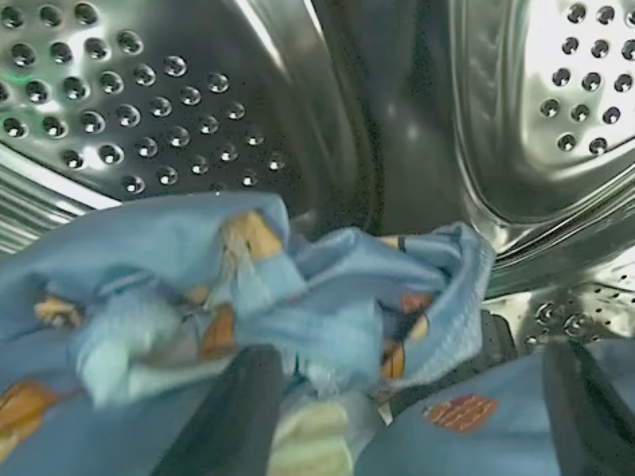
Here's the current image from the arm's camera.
Could you work out the distance between point (187,172) and point (168,6)? Report lengths in inches. Leave out the unit.
Answer:
3.2
Point (576,133) from point (23,140), distance? Report lengths in inches. Leave out the unit.
Answer:
10.5
Looking at this photo, what's the depth of point (312,128)? Report lengths in inches. Leave out the unit.
Answer:
12.7
Depth to point (23,140), please. Report lengths in inches. Leave out the unit.
Answer:
13.1
What's the depth of point (187,172) in this frame? Report lengths in inches. Leave out the unit.
Answer:
13.5
